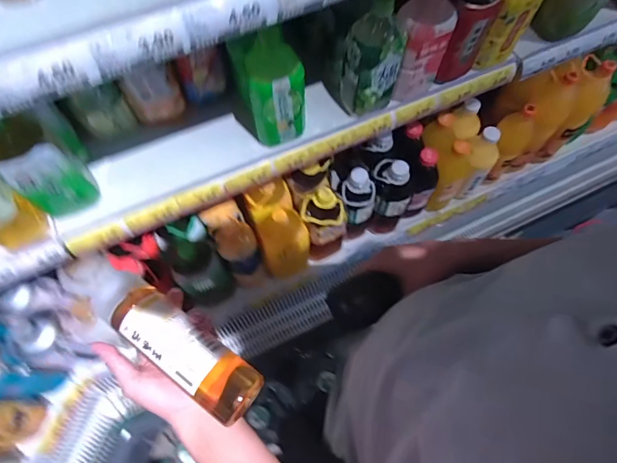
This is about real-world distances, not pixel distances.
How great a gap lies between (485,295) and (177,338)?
0.290 meters

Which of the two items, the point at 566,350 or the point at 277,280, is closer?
the point at 566,350

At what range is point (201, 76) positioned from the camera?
28.72 inches

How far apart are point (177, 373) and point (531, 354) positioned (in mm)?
306

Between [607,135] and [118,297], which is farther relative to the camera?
[607,135]

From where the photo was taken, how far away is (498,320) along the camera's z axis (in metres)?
0.290

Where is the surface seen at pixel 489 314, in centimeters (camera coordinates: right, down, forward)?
(13.9, 6.4, 30.2)

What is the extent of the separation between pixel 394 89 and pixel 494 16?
0.645 ft

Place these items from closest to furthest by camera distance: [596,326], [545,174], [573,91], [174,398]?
[596,326]
[174,398]
[573,91]
[545,174]

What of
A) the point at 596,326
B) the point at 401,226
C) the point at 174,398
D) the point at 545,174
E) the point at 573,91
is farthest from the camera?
the point at 545,174

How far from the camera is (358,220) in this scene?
1.008 m

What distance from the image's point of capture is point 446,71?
745mm

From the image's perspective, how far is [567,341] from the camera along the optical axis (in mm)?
219

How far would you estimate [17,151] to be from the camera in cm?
54.0

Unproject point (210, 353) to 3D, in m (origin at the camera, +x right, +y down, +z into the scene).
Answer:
(-0.097, 0.120, 0.386)

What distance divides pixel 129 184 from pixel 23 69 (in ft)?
1.218

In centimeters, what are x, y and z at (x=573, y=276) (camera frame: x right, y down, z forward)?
(17.6, 3.0, 26.0)

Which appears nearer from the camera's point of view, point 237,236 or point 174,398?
point 174,398

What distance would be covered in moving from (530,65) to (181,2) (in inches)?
30.32

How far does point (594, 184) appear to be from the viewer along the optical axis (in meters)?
1.340

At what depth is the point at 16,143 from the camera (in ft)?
1.751

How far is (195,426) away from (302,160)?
1.638 feet

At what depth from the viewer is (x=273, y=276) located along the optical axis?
107.3 centimetres
